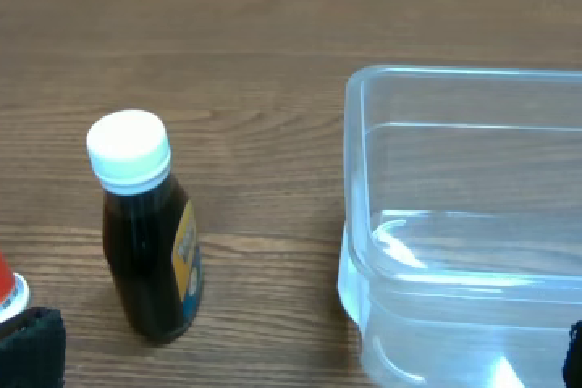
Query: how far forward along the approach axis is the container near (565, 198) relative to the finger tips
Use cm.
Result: 19.8 cm forward.
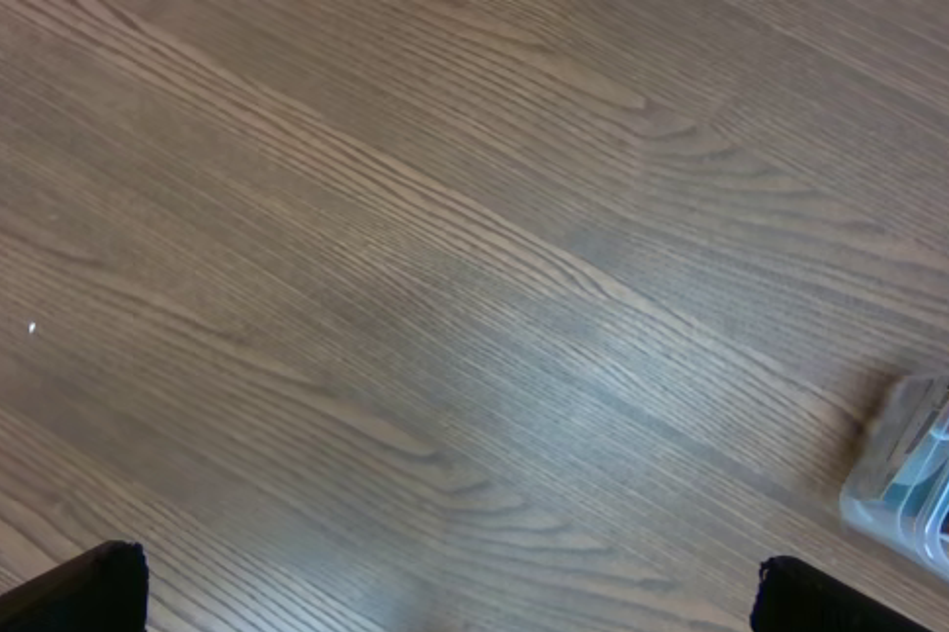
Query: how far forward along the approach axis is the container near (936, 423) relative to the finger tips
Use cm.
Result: 23.9 cm forward.
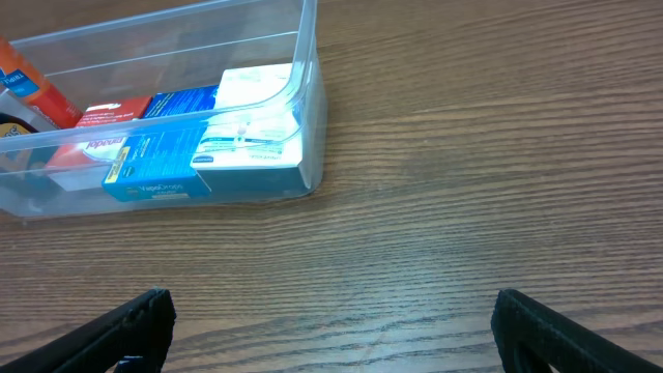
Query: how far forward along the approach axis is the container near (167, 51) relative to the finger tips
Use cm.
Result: 24.5 cm forward.
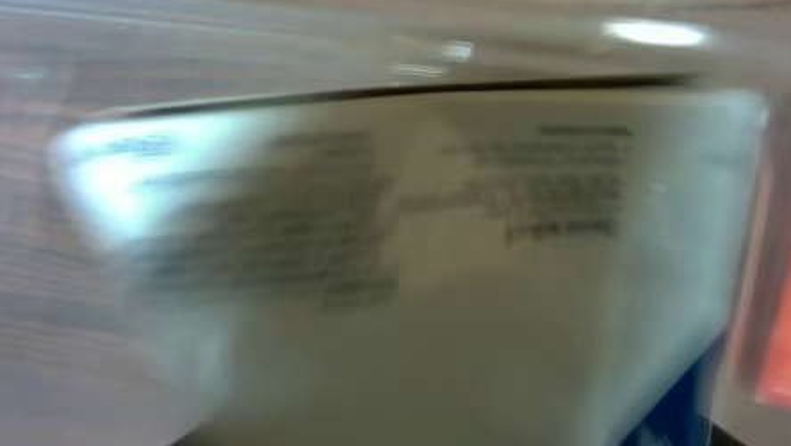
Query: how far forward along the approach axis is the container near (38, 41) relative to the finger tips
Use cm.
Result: 13.4 cm forward.
